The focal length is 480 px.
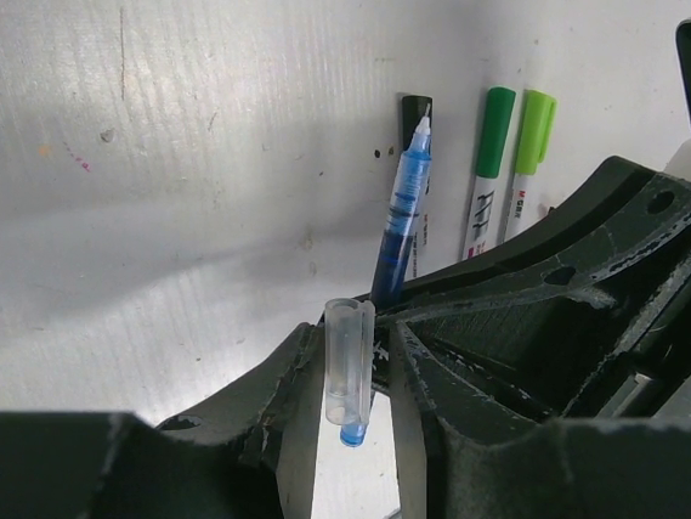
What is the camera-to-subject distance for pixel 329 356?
5.97 inches

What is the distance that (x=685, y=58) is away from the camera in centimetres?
15.3

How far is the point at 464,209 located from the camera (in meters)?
0.243

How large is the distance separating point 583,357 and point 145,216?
0.475 ft

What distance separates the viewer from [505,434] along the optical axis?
6.5 cm

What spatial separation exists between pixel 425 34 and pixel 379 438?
205 mm

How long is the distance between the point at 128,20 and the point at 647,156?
0.348 m

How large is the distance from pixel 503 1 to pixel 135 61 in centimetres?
16.0

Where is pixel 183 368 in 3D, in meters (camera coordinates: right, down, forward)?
(-0.061, 0.042, 0.180)

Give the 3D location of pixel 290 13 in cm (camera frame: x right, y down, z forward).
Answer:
(-1.8, -8.1, 16.0)

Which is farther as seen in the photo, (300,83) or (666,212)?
(300,83)

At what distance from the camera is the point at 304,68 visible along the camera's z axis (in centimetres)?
16.9

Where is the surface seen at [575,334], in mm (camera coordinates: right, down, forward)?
(73, 24, 148)

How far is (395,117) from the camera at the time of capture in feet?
0.652

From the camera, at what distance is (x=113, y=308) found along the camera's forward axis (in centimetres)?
15.8

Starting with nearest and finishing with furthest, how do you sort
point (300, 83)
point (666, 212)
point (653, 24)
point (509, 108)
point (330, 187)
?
point (666, 212), point (300, 83), point (330, 187), point (509, 108), point (653, 24)

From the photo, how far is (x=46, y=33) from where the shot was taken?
0.412ft

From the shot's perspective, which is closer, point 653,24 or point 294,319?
point 294,319

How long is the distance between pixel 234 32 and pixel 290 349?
10.3 centimetres

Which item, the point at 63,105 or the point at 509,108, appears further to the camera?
the point at 509,108

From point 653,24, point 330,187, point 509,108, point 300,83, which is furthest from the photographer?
point 653,24

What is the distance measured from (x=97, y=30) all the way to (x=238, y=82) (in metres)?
0.042

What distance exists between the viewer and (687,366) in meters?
0.128
